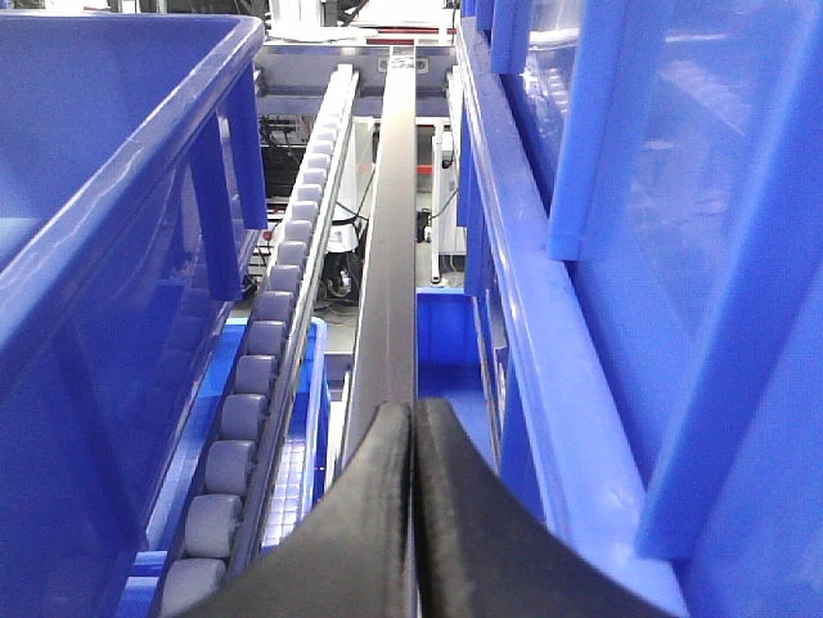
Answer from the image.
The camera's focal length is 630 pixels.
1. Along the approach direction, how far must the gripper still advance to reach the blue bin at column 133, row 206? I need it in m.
0.137m
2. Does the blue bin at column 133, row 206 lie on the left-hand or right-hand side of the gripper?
left
